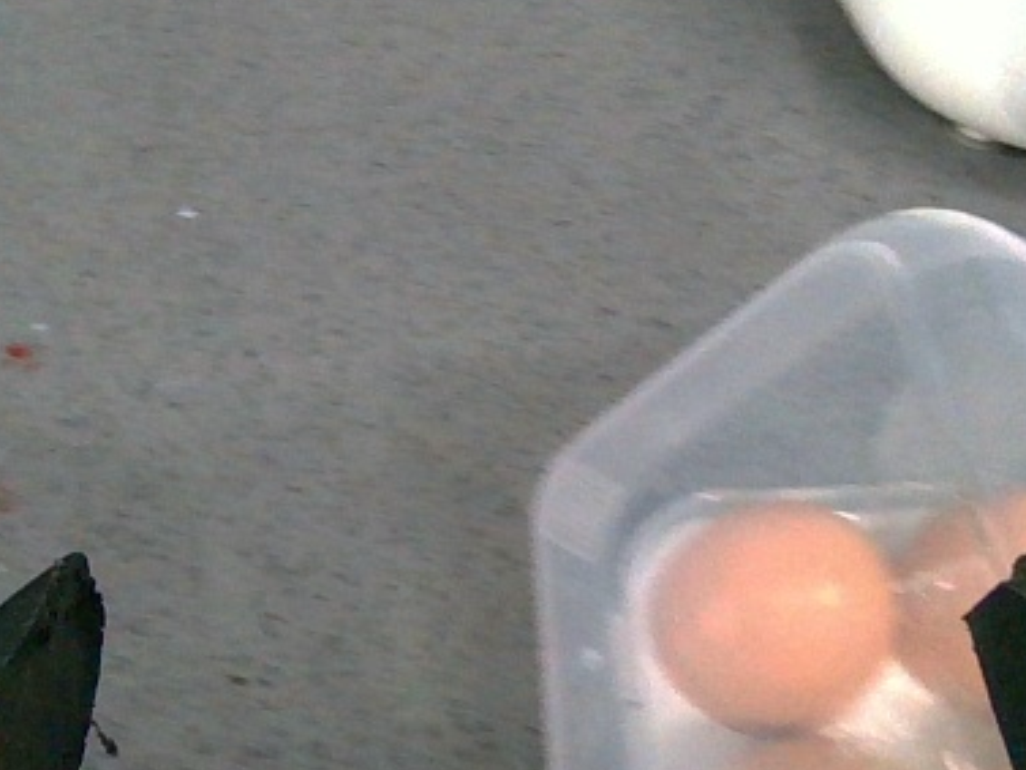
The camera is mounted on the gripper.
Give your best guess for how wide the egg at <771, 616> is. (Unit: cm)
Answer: Just about 4.0 centimeters.
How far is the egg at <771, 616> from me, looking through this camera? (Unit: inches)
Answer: Approximately 7.1 inches.
